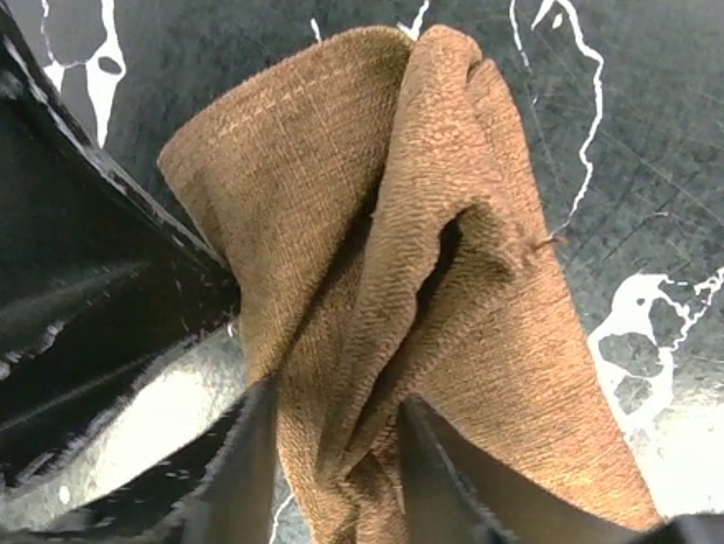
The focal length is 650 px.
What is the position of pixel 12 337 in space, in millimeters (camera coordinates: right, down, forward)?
(-55, 10, 99)

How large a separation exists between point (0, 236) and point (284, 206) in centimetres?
6.0

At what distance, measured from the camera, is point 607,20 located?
0.554ft

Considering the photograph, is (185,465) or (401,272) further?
(401,272)

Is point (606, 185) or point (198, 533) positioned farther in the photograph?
point (606, 185)

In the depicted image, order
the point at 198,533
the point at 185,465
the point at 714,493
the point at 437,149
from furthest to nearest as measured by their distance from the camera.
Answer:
the point at 714,493
the point at 437,149
the point at 185,465
the point at 198,533

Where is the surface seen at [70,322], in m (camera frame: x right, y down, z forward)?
(-0.050, 0.009, 0.109)

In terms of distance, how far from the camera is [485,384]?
0.154m

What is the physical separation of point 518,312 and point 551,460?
3.8cm

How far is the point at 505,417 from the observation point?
15.4cm

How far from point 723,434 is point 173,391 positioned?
14.8 centimetres

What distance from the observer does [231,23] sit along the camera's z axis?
0.174 m

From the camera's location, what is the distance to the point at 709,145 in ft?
0.551

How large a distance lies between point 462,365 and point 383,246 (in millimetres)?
39

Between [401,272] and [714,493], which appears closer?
[401,272]

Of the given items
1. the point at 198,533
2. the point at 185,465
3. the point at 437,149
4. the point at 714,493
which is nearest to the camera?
the point at 198,533

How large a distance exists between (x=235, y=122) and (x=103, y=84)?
6.0 cm

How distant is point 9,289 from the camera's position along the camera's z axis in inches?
3.84

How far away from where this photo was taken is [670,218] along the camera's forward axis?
0.169 metres

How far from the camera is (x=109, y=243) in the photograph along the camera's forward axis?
114 mm

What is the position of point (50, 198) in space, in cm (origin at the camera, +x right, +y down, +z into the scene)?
(-4.9, -1.1, 10.0)

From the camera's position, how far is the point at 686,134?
16.8 centimetres
